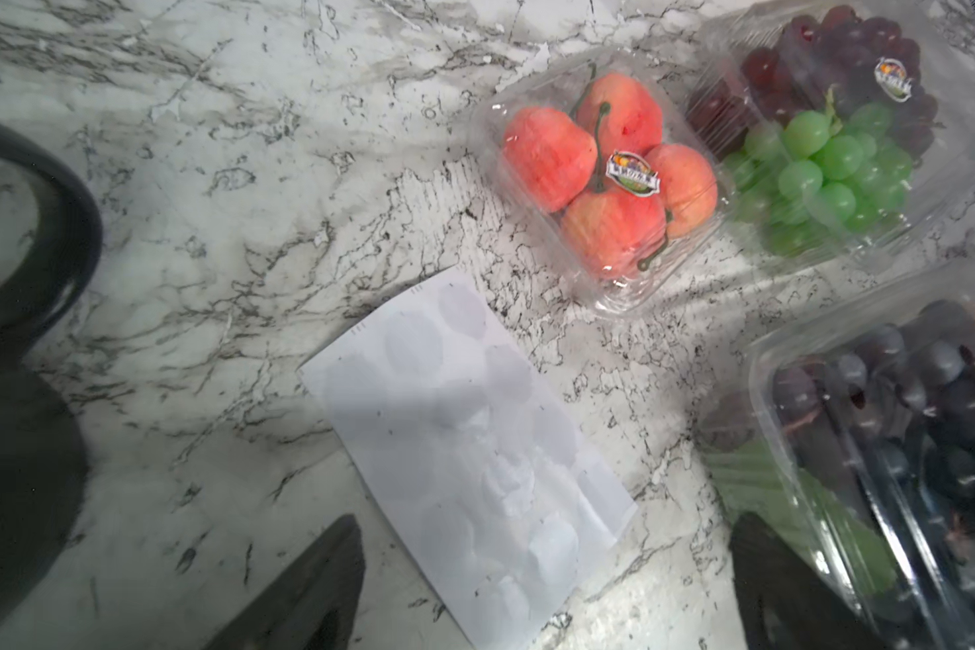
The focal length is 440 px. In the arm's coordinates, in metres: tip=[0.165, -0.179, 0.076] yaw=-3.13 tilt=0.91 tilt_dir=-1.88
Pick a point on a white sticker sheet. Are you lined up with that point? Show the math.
White sticker sheet: at (466, 449)
Where the gripper would land if lowered straight down: (466, 510)
Error right in the picture ≈ -0.002 m
Error up in the picture ≈ 0.018 m
Picture right, in the arm's axes = (cos(yaw), sin(yaw)) = (cos(-3.13), sin(-3.13)) = (-1.000, -0.012)
Picture up, in the arm's axes = (-sin(yaw), cos(yaw)) = (0.012, -1.000)
Move = error right × picture right + error up × picture up = -0.002 × (-1.000, -0.012) + 0.018 × (0.012, -1.000) = (0.002, -0.018) m
Target = tip + move = (0.165, -0.179) + (0.002, -0.018) = (0.167, -0.197) m
Length of the move = √(0.002² + (-0.018)²) = 0.018 m
Lined up (within 0.02 m)? 0.018 < 0.02, so yes
